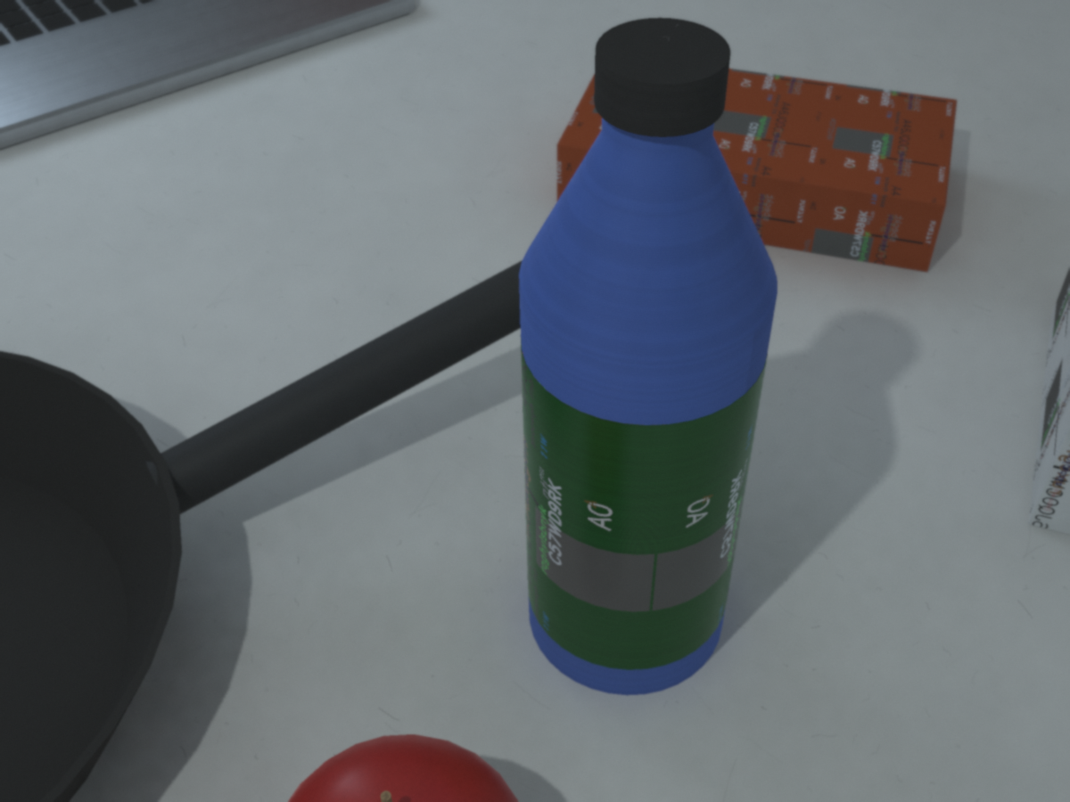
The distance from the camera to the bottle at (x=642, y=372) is 29.1 centimeters.
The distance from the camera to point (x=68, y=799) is 35.9 centimeters.
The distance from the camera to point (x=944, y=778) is 37.0 centimeters.
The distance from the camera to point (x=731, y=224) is 28.6 centimeters.
